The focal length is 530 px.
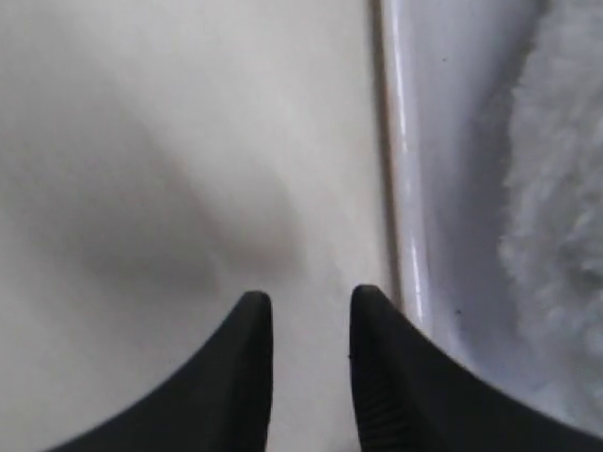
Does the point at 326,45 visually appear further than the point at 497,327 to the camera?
No

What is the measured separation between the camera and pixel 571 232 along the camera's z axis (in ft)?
0.330

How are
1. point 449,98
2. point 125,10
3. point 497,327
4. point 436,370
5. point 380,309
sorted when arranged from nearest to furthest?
point 436,370
point 380,309
point 125,10
point 449,98
point 497,327

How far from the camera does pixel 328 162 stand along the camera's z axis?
151mm

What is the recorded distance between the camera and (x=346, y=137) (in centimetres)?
15.0

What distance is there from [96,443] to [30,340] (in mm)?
93

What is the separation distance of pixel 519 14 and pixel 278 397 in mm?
133

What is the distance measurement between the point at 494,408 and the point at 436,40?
11.0 centimetres

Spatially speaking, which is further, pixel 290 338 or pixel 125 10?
pixel 290 338

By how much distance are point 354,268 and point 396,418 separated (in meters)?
0.085

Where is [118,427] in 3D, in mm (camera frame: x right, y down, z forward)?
(-22, 24, 66)

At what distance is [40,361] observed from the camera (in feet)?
0.467

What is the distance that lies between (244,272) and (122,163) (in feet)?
0.146

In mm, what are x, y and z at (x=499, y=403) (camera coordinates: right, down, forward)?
(26, 23, 71)

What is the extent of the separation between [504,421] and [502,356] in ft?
0.397

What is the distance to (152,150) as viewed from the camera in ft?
0.451

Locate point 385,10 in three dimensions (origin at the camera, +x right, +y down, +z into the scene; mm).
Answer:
(23, -59, 144)

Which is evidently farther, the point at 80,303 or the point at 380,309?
the point at 80,303

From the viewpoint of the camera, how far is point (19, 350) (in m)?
0.140

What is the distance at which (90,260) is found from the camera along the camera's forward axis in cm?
14.0

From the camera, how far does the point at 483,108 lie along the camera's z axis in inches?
6.19

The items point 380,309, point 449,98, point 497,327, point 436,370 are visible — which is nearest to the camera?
point 436,370

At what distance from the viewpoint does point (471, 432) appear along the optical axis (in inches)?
2.46
